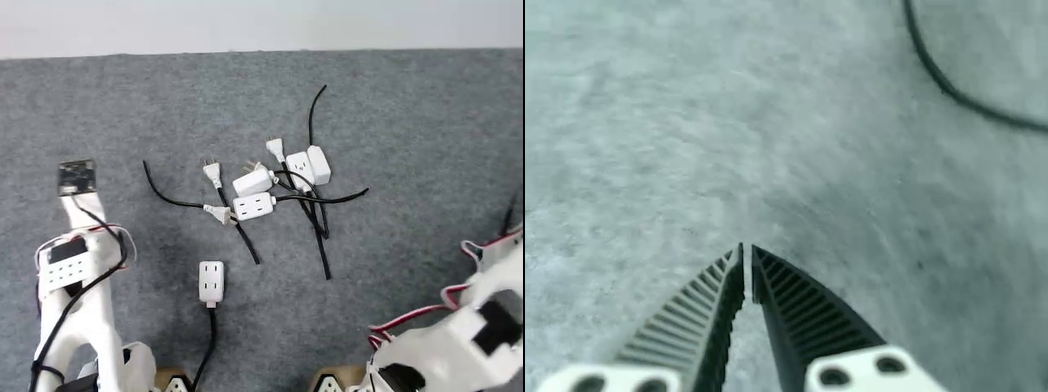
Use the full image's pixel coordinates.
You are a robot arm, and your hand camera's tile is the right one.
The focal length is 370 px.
[request] What's the distance from my viewpoint to the spot at (539,359)?
Options: 29.6 cm | 15.5 cm
[reply] 15.5 cm
[request] How far are the spot at (702,338) and the spot at (539,359) from each other?
Options: 11.8 cm | 6.4 cm | 21.9 cm
[reply] 11.8 cm
[request] Which is closer to the camera if you compare the spot at (644,230) and the spot at (700,333)?
Options: the spot at (644,230) | the spot at (700,333)
[reply] the spot at (700,333)
[request] How far do you reckon the spot at (695,292) is from the spot at (700,333)?
Options: 1.4 cm | 12.2 cm | 2.9 cm | 6.0 cm
[reply] 1.4 cm
[request] How far off is the spot at (695,292) from whoever took this picture?
Options: 19.4 cm | 13.6 cm | 27.6 cm | 9.5 cm
[reply] 9.5 cm
